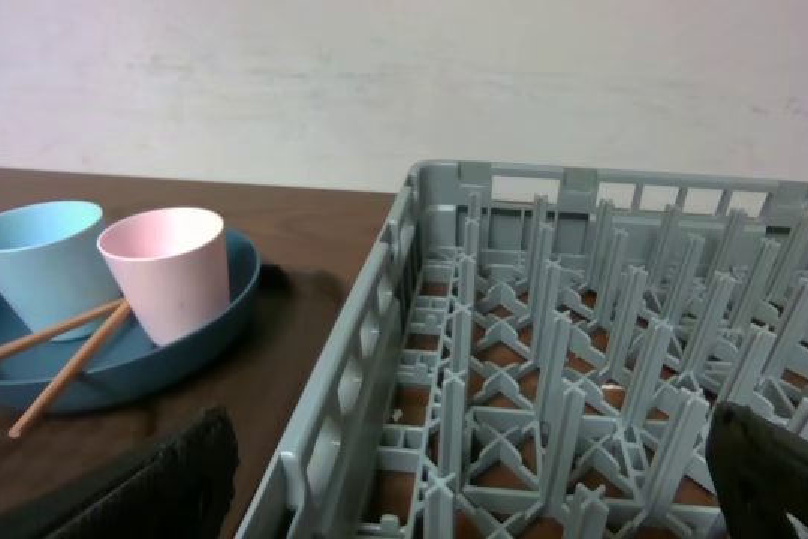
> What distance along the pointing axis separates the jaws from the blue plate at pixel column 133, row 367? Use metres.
Around 0.156 m to go.
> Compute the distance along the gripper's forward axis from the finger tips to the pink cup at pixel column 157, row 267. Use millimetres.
Estimated 193 mm.
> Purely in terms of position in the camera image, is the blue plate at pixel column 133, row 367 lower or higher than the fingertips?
The blue plate at pixel column 133, row 367 is higher in the camera image.
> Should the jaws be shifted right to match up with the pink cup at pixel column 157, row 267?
no
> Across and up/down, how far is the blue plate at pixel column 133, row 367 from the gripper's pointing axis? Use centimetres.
Move the gripper 19.0 cm to the left and 9.7 cm down.
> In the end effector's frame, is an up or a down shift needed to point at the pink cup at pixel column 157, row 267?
In the gripper frame, pointing straight at the pink cup at pixel column 157, row 267 requires the gripper to move down.
